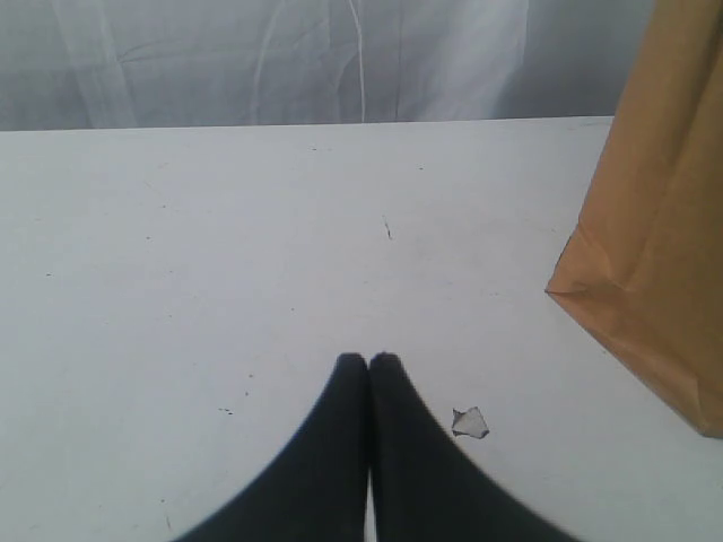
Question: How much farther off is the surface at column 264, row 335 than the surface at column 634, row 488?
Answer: 9.1 cm

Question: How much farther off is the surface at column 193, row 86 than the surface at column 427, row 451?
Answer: 65.4 cm

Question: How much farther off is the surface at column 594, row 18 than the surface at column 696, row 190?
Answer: 41.1 cm

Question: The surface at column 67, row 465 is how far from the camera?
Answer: 28.9 cm

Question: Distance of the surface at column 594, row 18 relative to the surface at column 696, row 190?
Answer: 49.8 cm

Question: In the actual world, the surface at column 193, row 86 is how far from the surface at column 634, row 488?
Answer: 66.3 cm

